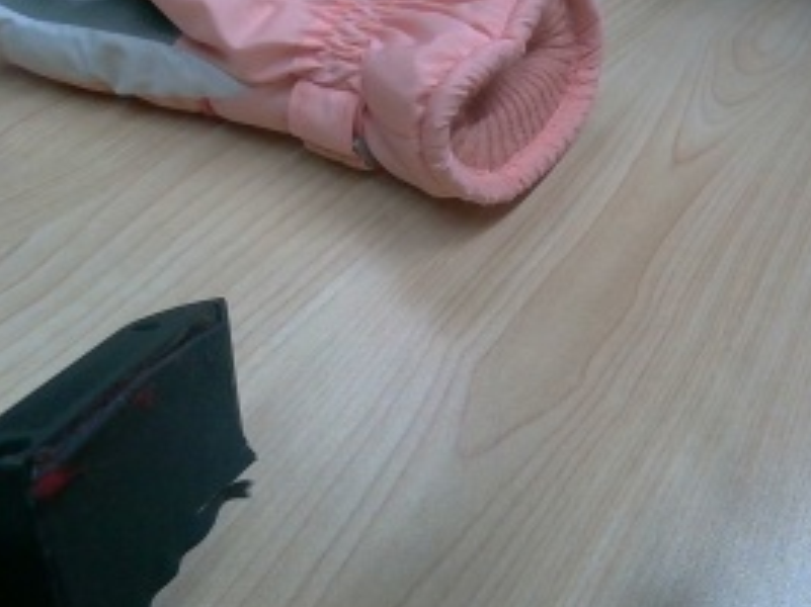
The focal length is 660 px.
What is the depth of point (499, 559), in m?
0.12
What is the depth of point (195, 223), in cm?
17.9
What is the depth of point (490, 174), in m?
0.18
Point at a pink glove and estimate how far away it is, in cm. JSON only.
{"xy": [426, 74], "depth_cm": 16.1}
